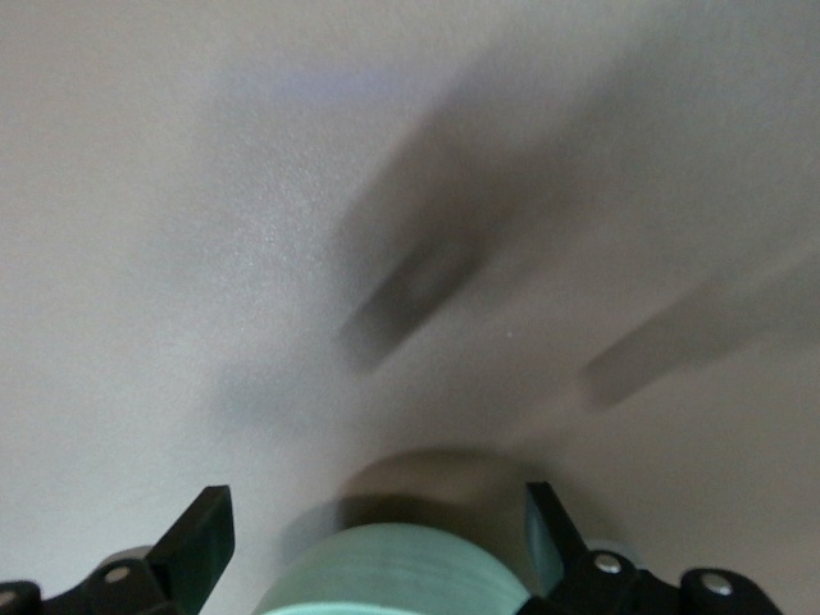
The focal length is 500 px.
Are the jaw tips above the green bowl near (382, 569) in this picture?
Yes.

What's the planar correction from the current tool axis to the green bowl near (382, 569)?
Left by 0.001 meters, down by 0.041 meters.

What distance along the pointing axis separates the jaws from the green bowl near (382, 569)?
0.018 meters.

